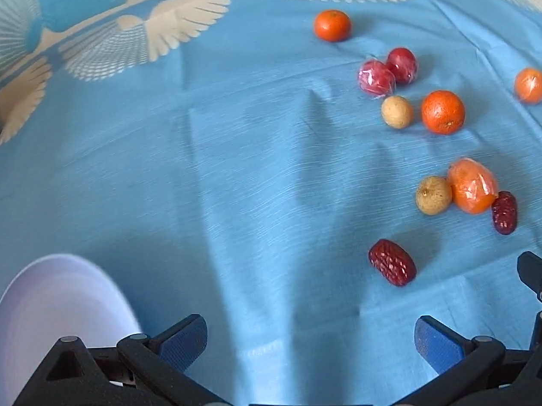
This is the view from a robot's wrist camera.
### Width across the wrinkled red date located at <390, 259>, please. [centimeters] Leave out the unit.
2.0

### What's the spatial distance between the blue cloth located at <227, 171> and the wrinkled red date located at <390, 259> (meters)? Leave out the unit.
0.136

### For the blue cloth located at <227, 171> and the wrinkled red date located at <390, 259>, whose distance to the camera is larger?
blue cloth

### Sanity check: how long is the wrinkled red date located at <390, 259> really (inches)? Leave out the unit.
1.3

